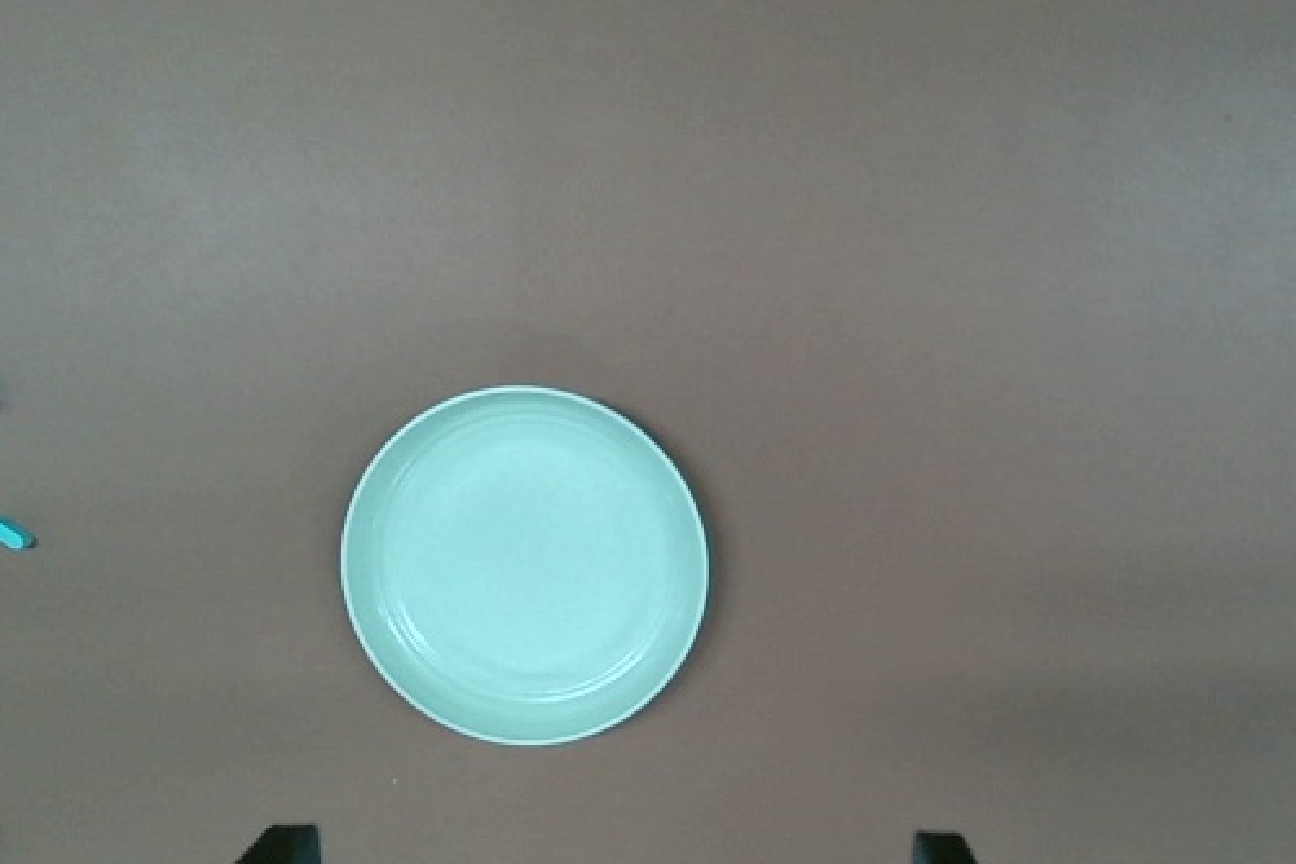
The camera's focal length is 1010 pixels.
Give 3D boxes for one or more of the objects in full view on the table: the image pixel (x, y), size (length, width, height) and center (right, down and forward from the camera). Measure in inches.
mint green plate: [523, 565], [7.7, 7.7, 0.8], [-2.7, 3.0, 21.9] in

